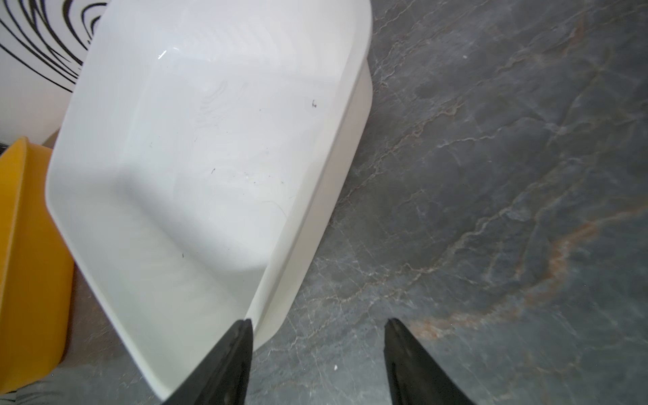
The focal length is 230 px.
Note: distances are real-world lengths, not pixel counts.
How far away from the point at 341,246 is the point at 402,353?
94 millimetres

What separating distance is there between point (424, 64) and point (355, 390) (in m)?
0.214

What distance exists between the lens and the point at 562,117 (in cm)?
12.3

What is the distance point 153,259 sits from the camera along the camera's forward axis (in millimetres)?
218

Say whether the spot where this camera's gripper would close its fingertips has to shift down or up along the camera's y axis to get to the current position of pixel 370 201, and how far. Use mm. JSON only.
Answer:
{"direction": "up", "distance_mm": 51}

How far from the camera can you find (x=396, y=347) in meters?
0.083

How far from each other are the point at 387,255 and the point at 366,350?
61 millimetres

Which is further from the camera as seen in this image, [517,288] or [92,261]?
[92,261]

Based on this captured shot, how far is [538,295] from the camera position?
118mm

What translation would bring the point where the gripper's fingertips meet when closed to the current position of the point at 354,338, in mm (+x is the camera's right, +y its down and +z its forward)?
(26, 38, 61)

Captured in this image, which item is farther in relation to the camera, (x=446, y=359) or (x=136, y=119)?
(x=136, y=119)

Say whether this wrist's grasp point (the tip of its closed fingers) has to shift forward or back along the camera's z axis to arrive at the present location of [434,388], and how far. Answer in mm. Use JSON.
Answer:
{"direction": "back", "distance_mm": 36}

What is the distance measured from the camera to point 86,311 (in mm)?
322

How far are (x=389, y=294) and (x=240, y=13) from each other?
26.0 cm

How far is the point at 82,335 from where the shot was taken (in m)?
0.318

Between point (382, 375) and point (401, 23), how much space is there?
233 millimetres

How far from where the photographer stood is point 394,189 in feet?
0.515

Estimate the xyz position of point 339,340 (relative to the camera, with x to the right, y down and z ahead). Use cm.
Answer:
(1.6, 9.2, 16.0)

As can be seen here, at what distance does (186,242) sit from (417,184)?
0.224 m

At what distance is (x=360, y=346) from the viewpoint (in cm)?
15.4

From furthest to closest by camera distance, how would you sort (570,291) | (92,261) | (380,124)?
(92,261) > (380,124) > (570,291)

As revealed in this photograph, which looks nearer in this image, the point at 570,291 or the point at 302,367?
the point at 570,291

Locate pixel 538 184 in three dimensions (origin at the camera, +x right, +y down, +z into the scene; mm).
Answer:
(121, -9, 124)

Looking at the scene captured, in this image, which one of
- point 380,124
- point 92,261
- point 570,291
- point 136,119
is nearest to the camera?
point 570,291

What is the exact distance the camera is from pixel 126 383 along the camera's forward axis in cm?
26.0

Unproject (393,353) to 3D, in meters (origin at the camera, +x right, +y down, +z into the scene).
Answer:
(0.029, 0.054, 0.086)

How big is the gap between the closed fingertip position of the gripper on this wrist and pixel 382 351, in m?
0.078
